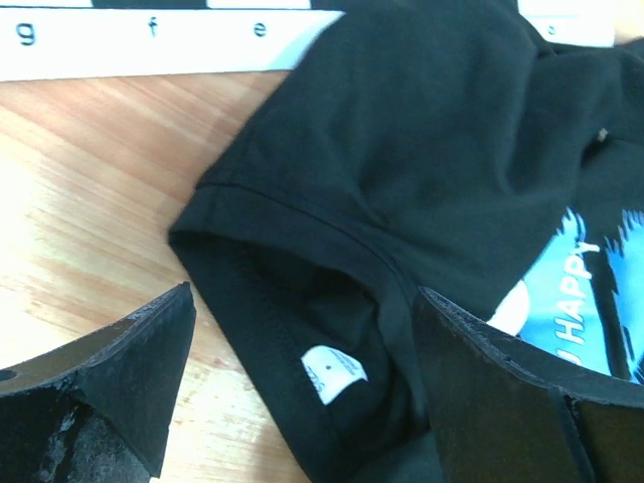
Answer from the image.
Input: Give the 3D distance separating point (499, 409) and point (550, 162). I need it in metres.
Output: 0.111 metres
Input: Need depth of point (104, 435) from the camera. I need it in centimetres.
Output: 7.9 centimetres
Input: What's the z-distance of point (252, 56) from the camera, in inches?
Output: 6.1 inches
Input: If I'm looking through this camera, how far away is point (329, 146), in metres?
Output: 0.144 metres
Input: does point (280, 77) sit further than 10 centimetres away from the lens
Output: Yes
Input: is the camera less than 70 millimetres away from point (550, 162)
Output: No
